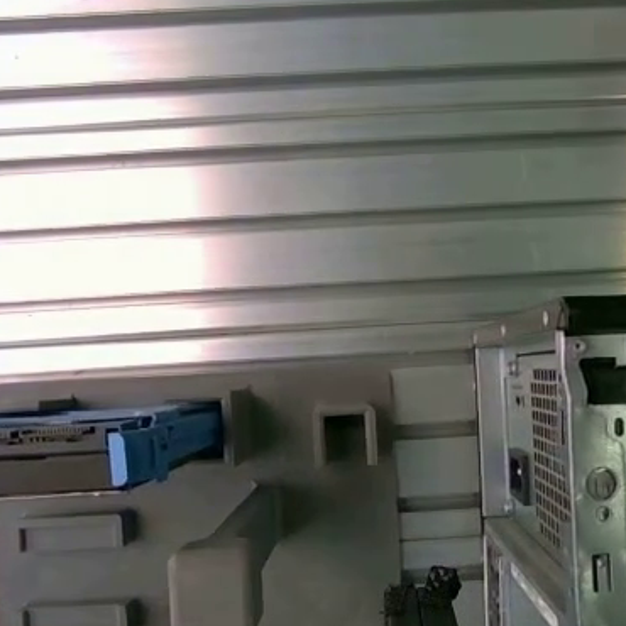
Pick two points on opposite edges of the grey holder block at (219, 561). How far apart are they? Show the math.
Real span ≈ 3.3 cm
Endpoints: (170, 561), (266, 561)
Span in pixels = 266 - 170 = 96 px
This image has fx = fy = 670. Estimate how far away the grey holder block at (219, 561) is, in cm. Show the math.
Depth = focal length × real span / span in pixels = 670 × 3.3 / 96 = 23.0 cm
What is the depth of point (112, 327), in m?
0.368
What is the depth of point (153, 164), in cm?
37.1
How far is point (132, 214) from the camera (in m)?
0.370
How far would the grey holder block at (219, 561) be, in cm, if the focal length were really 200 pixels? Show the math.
Depth = focal length × real span / span in pixels = 200 × 3.3 / 96 = 6.9 cm
